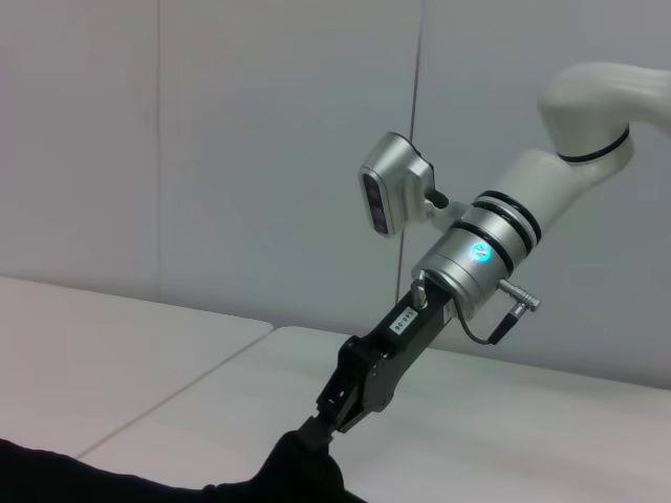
[request] Which one's nearer, the shirt at (299, 473) or the point at (167, 427)?
[reply] shirt at (299, 473)
[request] Tell me the distance between the camera and the point at (489, 103). (in centimetres) Number only.
[reply] 82.2
[request] What's the straight distance from the shirt at (299, 473) over to the point at (167, 427) (centimetres)? Number only.
[reply] 20.9
[request] Depth of the point at (242, 310) from the viewer (centimetres)? Number only.
[reply] 97.9
